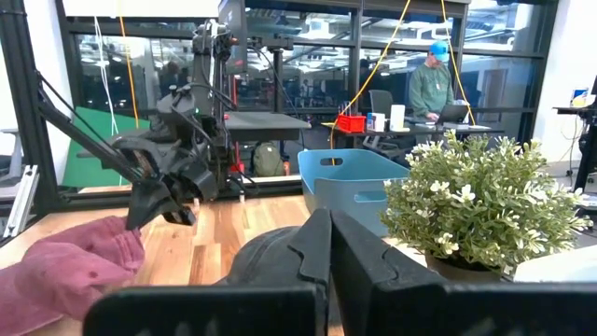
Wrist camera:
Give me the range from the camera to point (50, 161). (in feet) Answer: As far as I can tell, point (50, 161) is 2.1 ft from the camera.
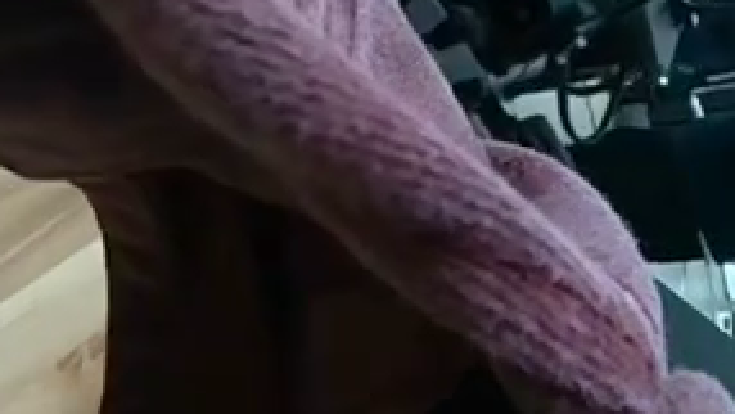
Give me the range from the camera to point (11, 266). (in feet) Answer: As far as I can tell, point (11, 266) is 1.7 ft from the camera.
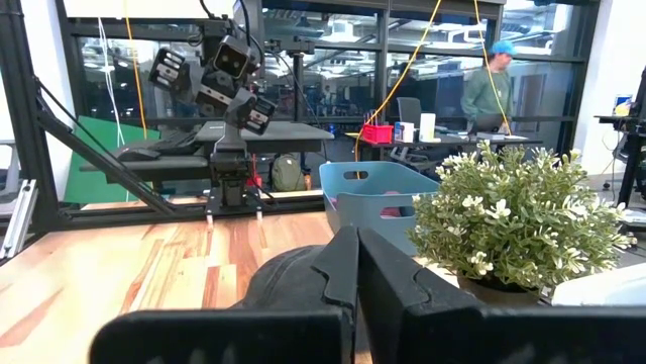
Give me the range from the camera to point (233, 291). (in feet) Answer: As far as I can tell, point (233, 291) is 1.5 ft from the camera.
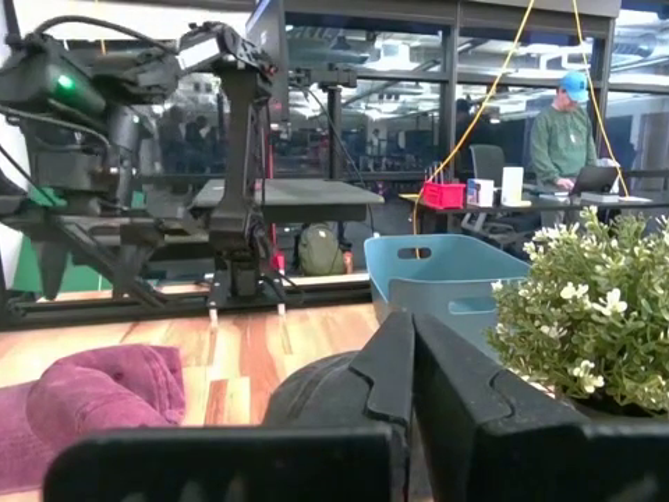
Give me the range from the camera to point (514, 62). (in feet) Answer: As far as I can tell, point (514, 62) is 11.3 ft from the camera.
